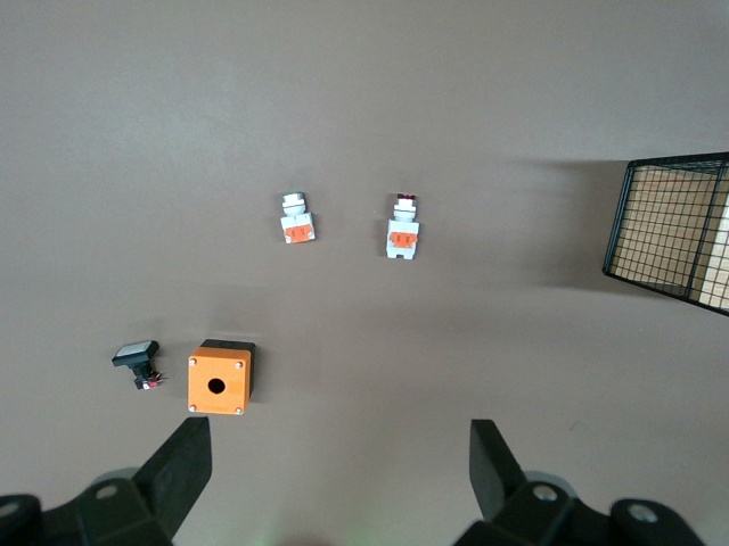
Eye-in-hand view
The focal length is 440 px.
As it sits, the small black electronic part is 1.3 inches tall.
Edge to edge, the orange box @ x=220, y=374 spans 3.1 inches.
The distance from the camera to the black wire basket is 20.2 inches.
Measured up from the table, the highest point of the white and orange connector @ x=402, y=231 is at 1.2 inches.
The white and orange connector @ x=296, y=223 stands 1.1 inches high.
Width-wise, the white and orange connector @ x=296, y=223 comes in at 1.5 inches.
